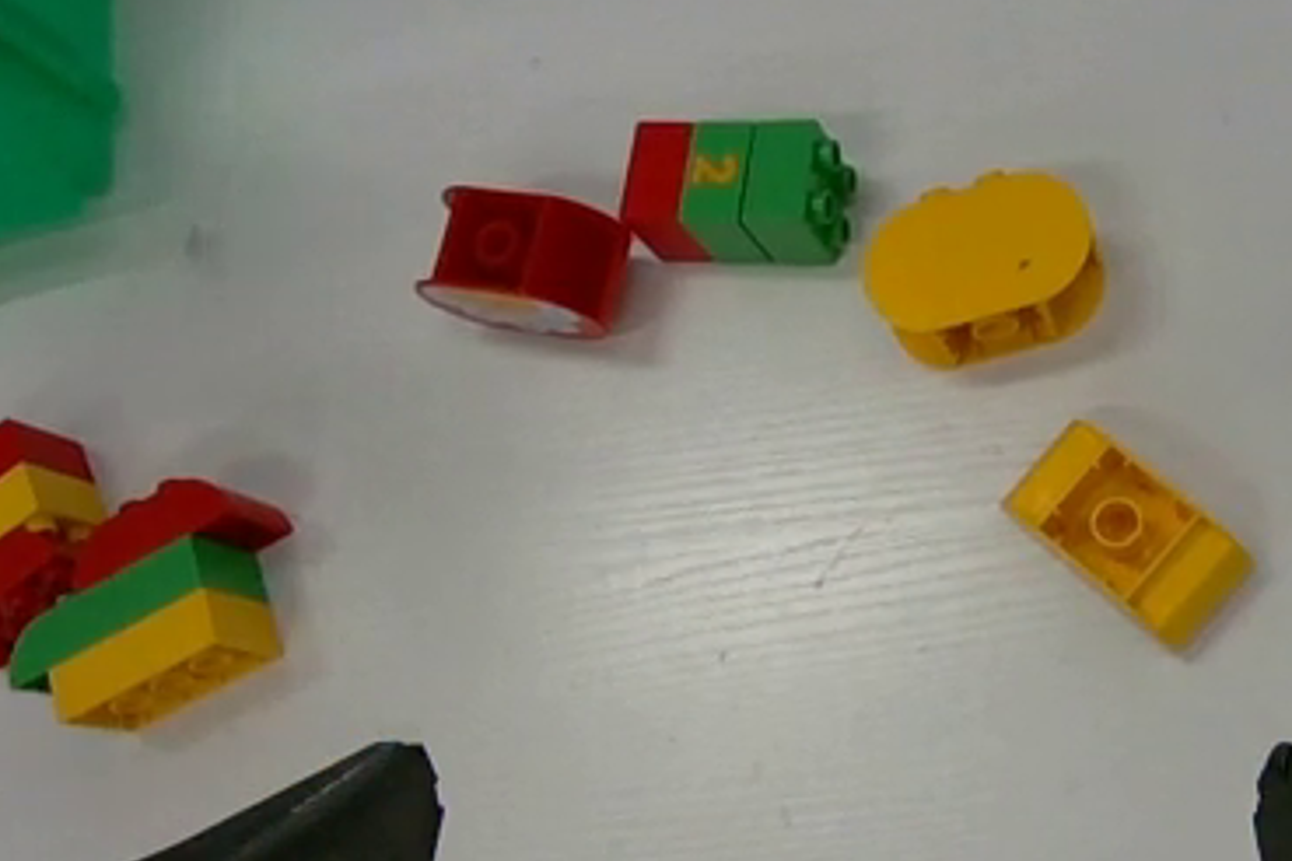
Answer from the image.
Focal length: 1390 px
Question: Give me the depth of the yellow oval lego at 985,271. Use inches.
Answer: Around 14.5 in.

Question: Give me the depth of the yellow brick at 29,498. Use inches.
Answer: Around 17.9 in.

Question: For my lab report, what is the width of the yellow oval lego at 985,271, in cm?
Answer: Around 6.0 cm.

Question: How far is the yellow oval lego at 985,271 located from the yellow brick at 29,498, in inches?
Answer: Around 12.8 in.

